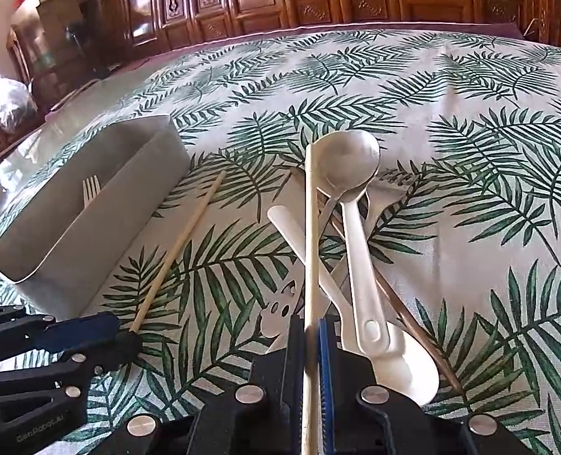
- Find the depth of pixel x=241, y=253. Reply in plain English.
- From where the picture was taken, pixel x=241, y=253 is about 0.232 meters away.
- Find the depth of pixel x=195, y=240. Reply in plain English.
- From where the picture was taken, pixel x=195, y=240 is about 0.253 meters away.
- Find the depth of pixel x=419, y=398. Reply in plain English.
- From where the picture was taken, pixel x=419, y=398 is about 0.132 meters away.
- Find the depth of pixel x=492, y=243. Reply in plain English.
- From where the picture was taken, pixel x=492, y=243 is about 0.184 meters away.
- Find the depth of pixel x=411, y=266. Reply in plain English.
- From where the picture was taken, pixel x=411, y=266 is about 0.189 meters away.
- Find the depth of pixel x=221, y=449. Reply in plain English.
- From where the picture was taken, pixel x=221, y=449 is about 0.060 meters away.
